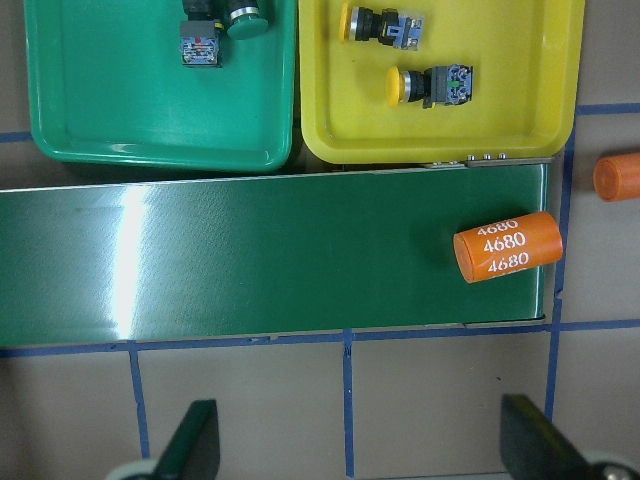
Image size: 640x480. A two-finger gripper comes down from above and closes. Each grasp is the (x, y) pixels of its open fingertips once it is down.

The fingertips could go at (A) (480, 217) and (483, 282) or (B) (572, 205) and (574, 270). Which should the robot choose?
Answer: A

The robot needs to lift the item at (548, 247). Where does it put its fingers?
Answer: [[500, 209], [509, 279]]

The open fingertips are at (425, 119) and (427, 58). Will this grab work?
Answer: Yes

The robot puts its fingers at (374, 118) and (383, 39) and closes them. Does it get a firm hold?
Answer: No

